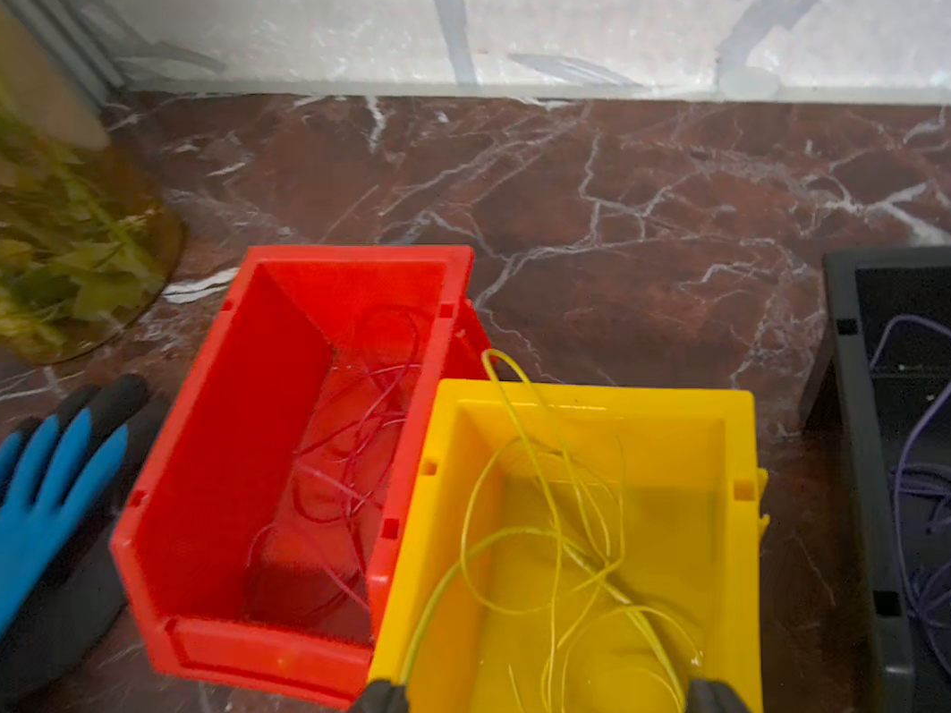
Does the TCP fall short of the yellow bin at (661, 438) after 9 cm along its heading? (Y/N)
Y
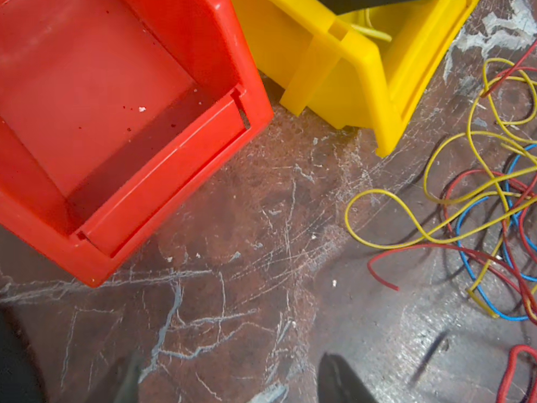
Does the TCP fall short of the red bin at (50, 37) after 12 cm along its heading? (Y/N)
Y
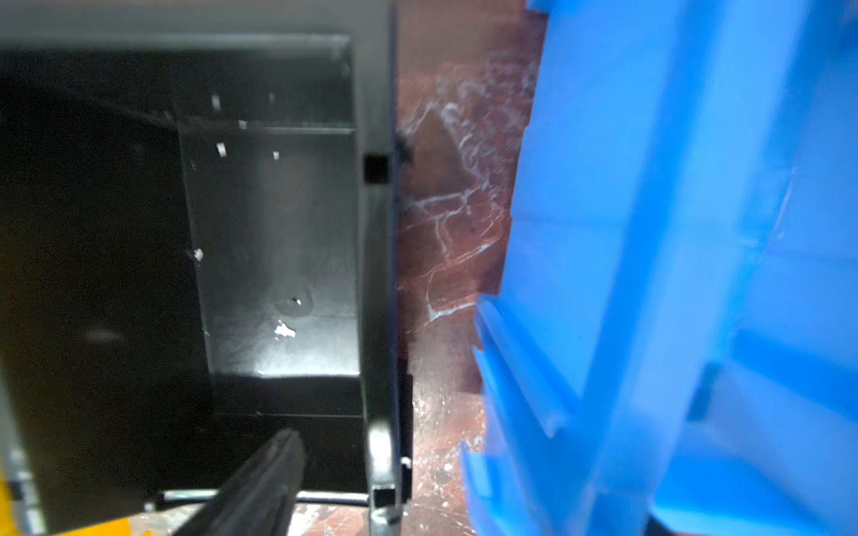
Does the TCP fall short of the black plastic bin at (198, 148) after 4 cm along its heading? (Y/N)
Y
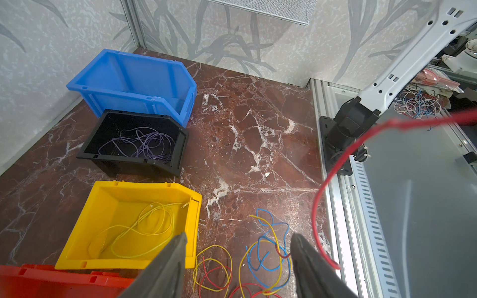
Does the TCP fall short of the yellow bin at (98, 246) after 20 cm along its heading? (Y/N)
N
